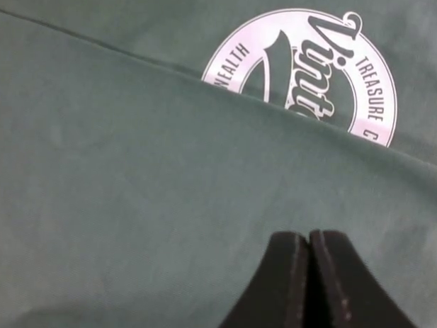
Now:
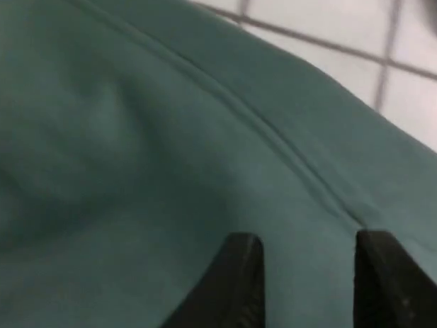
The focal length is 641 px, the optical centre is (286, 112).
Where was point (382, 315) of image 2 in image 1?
on the gripper
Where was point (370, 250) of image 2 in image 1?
on the gripper
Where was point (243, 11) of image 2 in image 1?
out of view
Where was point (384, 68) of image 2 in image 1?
out of view
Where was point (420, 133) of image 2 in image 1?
out of view
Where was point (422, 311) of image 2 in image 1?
on the gripper
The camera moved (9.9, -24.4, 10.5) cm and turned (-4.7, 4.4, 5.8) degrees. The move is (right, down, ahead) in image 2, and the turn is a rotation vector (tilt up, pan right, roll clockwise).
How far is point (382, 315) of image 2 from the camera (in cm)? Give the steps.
In image 1: it moves with the camera, so can't triangulate
Estimated depth ~ 9.0 cm
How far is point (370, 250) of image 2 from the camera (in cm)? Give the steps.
In image 1: it moves with the camera, so can't triangulate
Estimated depth ~ 10.4 cm
